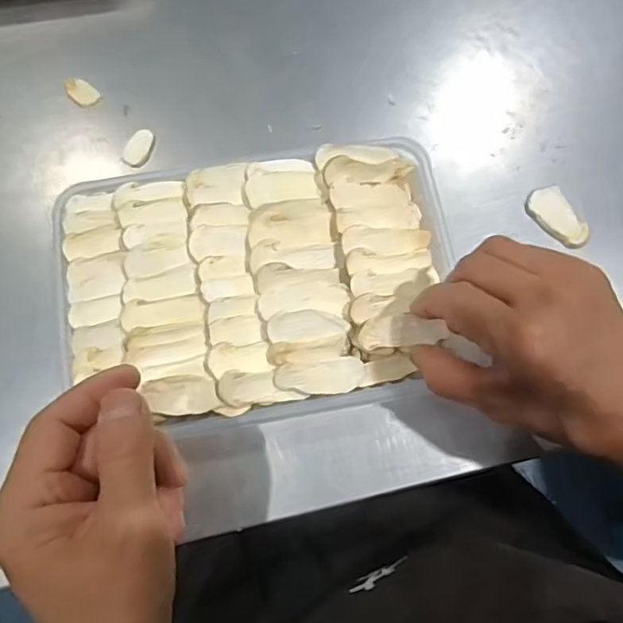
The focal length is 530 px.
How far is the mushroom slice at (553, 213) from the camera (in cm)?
34.4
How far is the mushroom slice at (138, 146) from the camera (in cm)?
35.7
